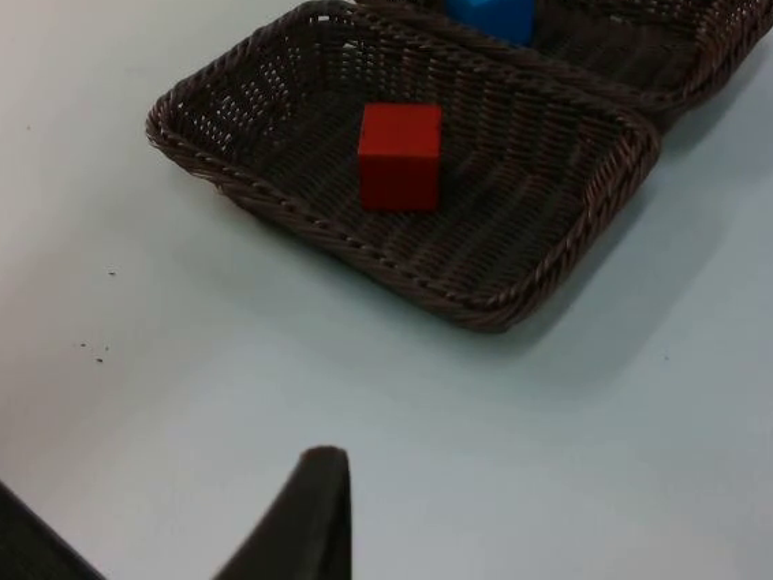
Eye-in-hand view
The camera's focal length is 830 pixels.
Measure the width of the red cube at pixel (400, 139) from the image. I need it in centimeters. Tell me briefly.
The red cube at pixel (400, 139): about 5 cm.
